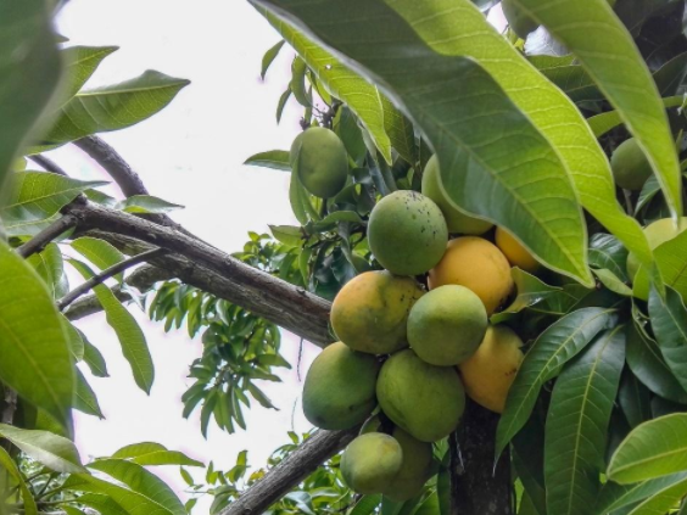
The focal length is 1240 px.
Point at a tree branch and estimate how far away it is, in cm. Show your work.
Location: (106, 275)
Edge pixels: (56, 304), (160, 248)
Size in pixels = sqrt((160 - 56)**2 + (304 - 248)**2) = 118 px
Actual size ~ 10.2 cm
Distance = focal length * actual size / size in pixels = 1240 * 10.2 / 118 = 107.2 cm
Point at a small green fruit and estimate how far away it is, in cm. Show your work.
Location: (420, 396)
Edge pixels: (383, 364), (456, 427)
Size in pixels = sqrt((456 - 383)**2 + (427 - 364)**2) = 96 px
Actual size ~ 8.5 cm
Distance = focal length * actual size / size in pixels = 1240 * 8.5 / 96 = 109.8 cm
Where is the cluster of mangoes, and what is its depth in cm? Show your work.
Location: (414, 330)
Edge pixels: (392, 498), (436, 158)
Size in pixels = sqrt((436 - 392)**2 + (498 - 158)**2) = 343 px
Actual size ~ 30.3 cm
Distance = focal length * actual size / size in pixels = 1240 * 30.3 / 343 = 109.5 cm
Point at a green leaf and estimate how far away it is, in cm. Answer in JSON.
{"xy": [580, 436], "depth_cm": 98.3}
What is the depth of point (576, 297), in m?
1.07
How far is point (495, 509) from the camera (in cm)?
111.9
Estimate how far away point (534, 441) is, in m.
1.09
